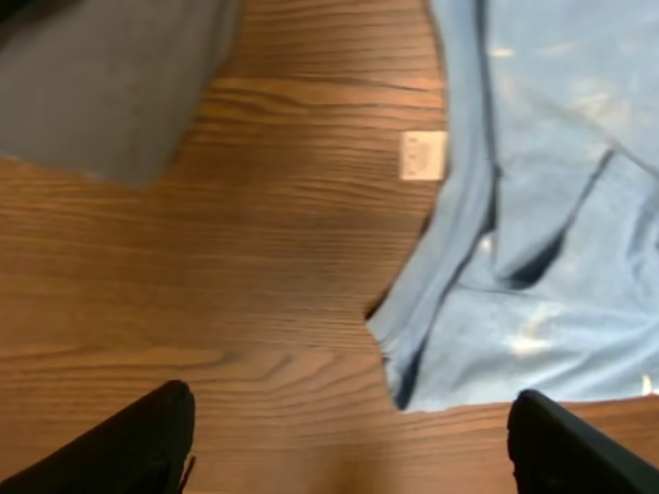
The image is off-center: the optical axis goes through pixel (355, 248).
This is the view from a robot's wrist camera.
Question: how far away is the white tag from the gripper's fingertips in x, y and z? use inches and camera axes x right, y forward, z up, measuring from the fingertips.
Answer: [1.5, 5.6, 3.5]

